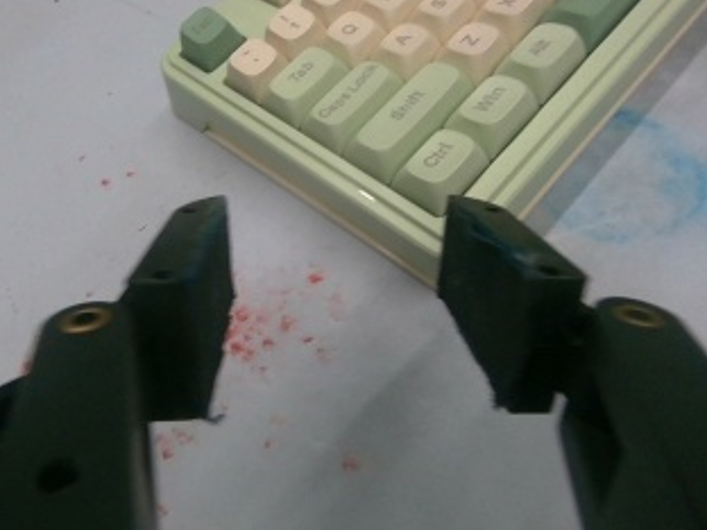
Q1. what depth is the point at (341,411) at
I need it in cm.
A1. The point at (341,411) sits about 13.9 cm away.

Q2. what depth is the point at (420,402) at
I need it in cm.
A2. The point at (420,402) sits about 13.7 cm away.

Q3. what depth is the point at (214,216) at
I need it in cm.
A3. The point at (214,216) sits about 9.9 cm away.

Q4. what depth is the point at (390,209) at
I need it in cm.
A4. The point at (390,209) sits about 14.1 cm away.

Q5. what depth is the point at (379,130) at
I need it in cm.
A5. The point at (379,130) sits about 14.4 cm away.

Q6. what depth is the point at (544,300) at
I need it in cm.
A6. The point at (544,300) sits about 7.9 cm away.

